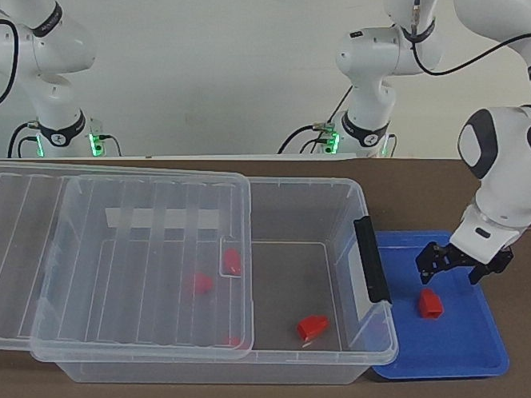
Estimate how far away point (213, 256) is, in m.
0.863
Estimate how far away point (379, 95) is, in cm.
120.5
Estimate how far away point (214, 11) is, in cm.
157.2
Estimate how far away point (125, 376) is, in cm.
90.9
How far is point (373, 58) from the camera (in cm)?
111.4
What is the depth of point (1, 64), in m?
1.105
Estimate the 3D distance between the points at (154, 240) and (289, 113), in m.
1.232
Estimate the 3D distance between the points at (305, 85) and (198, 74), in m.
0.401
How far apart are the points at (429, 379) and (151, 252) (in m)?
0.561
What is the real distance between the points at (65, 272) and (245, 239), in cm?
31.9
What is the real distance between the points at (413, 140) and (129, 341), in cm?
172.3
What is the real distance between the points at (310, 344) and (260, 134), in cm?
124.3
